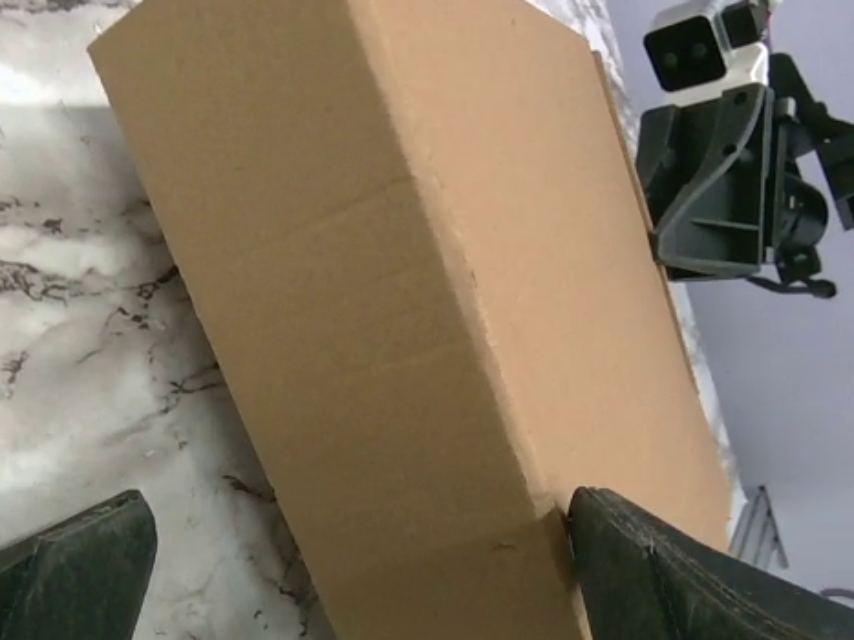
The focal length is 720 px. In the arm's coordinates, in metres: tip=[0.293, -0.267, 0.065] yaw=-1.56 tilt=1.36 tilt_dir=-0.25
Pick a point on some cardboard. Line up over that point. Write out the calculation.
Cardboard: pixel (379, 150)
Where the gripper would land: (200, 537)
Error right in the image ≈ -0.030 m (measured in the arm's xy plane; from this camera angle, the point appears right of the landing spot)
Error up in the image ≈ 0.055 m
Image right, in the arm's axes = (cos(yaw), sin(yaw)) = (cos(-1.56), sin(-1.56)) = (0.011, -1.000)
Image up, in the arm's axes = (-sin(yaw), cos(yaw)) = (1.000, 0.011)
Move = error right * image right + error up * image up = -0.030 * (0.011, -1.000) + 0.055 * (1.000, 0.011) = (0.055, 0.031) m
Target = tip + move = (0.293, -0.267) + (0.055, 0.031) = (0.348, -0.236) m
Length of the move = sqrt(0.055^2 + 0.031^2) = 0.063 m
Already lined up (within 0.02 m)? 0.063 >= 0.02, so no
